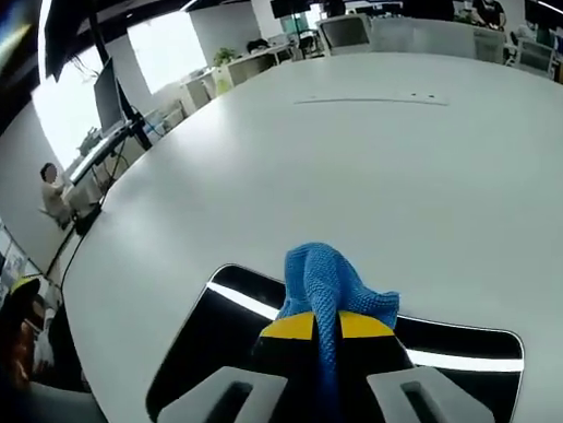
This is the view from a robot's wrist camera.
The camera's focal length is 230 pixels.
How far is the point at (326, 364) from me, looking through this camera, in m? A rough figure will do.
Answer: 0.08 metres or so.
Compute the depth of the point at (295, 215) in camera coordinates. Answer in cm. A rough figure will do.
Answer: Estimated at 20 centimetres.
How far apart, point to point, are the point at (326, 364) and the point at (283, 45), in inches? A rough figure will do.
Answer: Roughly 170 inches.
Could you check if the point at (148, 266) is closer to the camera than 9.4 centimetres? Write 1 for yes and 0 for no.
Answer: 0
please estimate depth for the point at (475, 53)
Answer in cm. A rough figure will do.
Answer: Roughly 50 centimetres from the viewpoint.
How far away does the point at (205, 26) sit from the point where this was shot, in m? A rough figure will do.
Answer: About 4.05 metres from the camera.
